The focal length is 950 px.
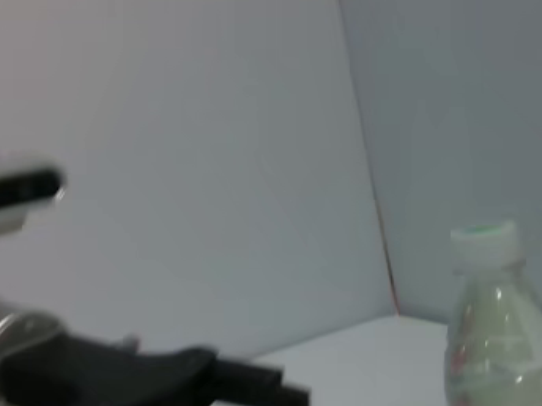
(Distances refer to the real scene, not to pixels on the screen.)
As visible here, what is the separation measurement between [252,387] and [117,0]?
51.3 centimetres

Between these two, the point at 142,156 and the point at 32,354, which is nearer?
the point at 32,354

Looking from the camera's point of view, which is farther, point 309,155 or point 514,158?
point 309,155

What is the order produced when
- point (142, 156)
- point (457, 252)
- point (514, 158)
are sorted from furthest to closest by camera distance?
1. point (142, 156)
2. point (514, 158)
3. point (457, 252)

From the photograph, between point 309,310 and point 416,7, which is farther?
point 309,310

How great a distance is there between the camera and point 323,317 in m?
0.99

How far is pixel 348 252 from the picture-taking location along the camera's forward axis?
1.00 metres

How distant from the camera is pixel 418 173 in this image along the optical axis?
3.034 feet

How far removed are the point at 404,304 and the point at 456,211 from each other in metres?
0.16

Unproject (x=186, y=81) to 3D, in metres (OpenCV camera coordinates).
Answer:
(-0.080, -0.116, 0.925)

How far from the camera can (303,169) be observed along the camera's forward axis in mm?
976

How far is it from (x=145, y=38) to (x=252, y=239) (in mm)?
219

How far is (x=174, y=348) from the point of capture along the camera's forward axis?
932mm

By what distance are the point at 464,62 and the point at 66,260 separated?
39.9 cm

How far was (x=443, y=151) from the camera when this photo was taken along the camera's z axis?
879mm

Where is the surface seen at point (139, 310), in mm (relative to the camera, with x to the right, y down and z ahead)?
(-124, 103, 919)

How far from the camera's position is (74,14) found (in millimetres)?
882

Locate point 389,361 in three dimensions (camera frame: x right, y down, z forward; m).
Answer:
(0.109, 0.146, 0.868)

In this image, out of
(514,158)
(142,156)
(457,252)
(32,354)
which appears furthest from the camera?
(142,156)

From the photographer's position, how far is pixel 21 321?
0.50 metres

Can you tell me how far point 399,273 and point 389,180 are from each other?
10.2 cm

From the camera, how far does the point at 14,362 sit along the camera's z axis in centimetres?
48.9

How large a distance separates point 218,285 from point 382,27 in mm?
299
